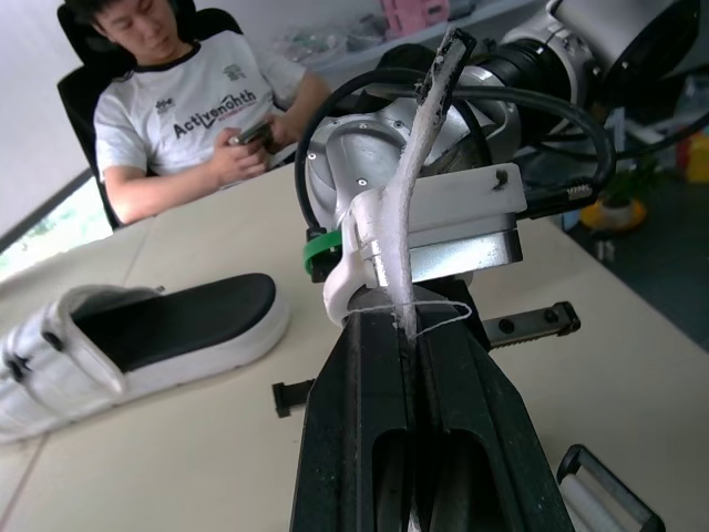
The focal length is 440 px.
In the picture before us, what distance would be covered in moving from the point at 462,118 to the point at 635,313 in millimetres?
140

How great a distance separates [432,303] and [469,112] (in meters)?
0.14

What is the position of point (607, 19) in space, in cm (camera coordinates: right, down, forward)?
(13.2, -13.1, 22.7)

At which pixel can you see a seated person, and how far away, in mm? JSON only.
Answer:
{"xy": [189, 110], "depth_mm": 1040}

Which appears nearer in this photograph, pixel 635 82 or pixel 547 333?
pixel 547 333

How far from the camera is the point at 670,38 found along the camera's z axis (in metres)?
0.23

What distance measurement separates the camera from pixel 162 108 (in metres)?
1.03

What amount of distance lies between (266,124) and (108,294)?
656 mm

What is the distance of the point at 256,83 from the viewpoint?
109.8 centimetres

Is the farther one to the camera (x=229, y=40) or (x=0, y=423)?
(x=229, y=40)

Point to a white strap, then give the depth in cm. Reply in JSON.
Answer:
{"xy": [425, 144], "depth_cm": 9.0}

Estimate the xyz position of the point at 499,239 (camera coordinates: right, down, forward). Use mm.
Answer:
(38, -7, 116)

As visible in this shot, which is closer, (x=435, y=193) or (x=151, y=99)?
(x=435, y=193)

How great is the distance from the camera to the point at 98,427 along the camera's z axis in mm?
279

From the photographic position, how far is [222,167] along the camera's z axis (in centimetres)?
83.9

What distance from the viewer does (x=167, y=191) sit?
0.84 m

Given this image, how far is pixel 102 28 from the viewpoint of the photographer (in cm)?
90.9

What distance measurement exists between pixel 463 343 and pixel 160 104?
113.8 cm

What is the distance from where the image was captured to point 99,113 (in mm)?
996
